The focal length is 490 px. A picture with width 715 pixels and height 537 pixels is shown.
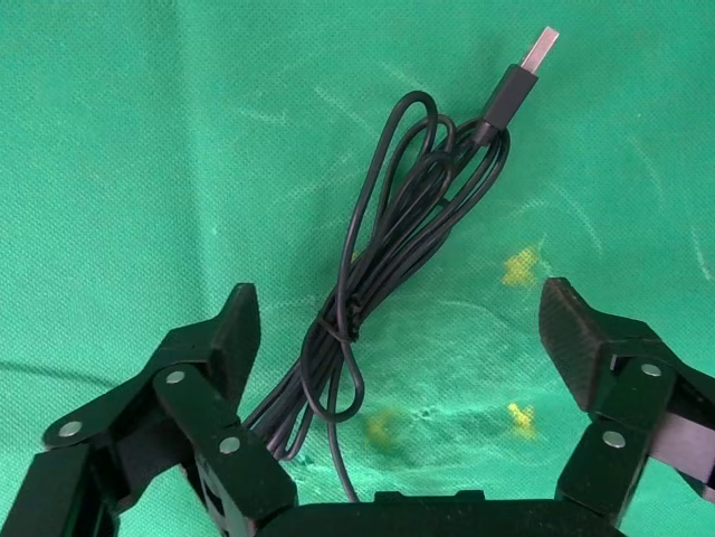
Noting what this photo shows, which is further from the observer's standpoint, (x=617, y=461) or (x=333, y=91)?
(x=333, y=91)

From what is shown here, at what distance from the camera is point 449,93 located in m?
0.145

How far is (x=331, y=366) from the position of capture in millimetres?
151

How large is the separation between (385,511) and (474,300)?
9.6cm

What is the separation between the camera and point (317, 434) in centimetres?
16.1

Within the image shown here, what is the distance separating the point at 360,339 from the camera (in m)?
0.154

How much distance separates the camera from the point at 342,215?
148 mm

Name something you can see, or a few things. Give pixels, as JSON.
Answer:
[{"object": "mouse cord", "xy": [394, 258]}]

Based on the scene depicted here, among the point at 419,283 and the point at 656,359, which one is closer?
the point at 656,359

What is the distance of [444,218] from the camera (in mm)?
142

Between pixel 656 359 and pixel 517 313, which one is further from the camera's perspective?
pixel 517 313

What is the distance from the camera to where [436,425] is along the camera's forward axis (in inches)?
6.29

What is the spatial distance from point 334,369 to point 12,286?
9.9 cm

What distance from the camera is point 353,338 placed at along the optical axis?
0.149 metres

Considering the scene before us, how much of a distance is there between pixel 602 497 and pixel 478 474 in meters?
0.102

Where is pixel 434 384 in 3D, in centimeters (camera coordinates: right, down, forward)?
(2.5, 3.8, 15.7)

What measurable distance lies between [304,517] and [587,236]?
0.408ft

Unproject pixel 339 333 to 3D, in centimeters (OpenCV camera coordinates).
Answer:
(-0.5, 1.9, 14.4)
